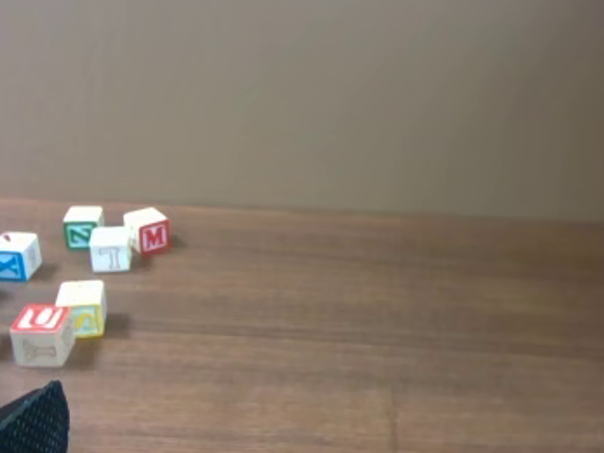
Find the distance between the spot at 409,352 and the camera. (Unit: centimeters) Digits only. 42.1
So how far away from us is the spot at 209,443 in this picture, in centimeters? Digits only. 33.9
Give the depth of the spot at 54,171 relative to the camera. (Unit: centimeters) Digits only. 63.2
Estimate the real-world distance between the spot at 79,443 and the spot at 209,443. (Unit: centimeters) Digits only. 7.5
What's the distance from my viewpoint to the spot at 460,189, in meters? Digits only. 0.638
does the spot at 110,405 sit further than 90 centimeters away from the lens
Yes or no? No.
